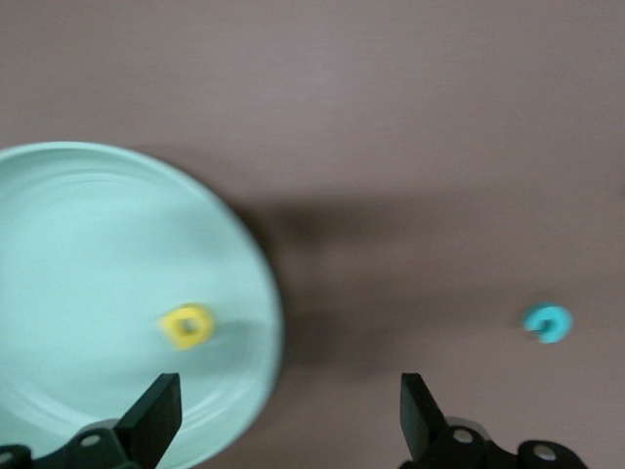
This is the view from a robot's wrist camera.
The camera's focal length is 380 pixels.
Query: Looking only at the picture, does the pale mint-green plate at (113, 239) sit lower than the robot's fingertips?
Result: No.
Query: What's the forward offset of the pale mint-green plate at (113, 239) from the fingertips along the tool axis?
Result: 5.3cm forward.
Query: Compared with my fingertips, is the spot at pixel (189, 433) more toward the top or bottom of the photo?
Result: The spot at pixel (189, 433) is nearer the bottom of the photo than the fingertips.
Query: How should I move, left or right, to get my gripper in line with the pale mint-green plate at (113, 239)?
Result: I'm going with left.
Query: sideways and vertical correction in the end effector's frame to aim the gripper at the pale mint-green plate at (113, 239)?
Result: Go 10.3cm left and 5.7cm up.
